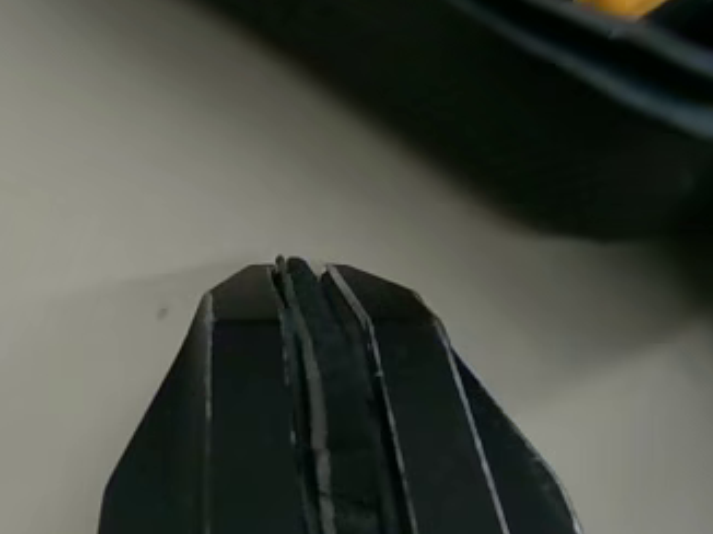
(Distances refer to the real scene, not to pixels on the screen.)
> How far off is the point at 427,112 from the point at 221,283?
4 centimeters
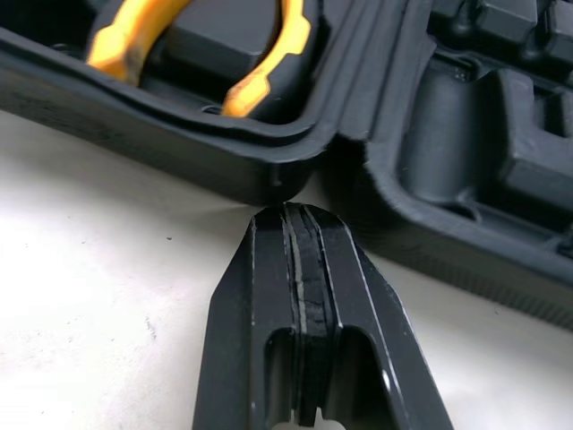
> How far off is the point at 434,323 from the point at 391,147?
5 centimeters
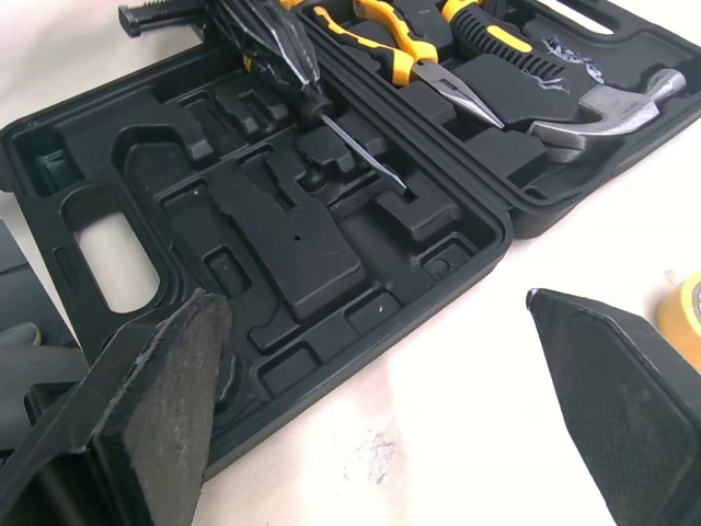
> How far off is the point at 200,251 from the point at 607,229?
21 centimeters
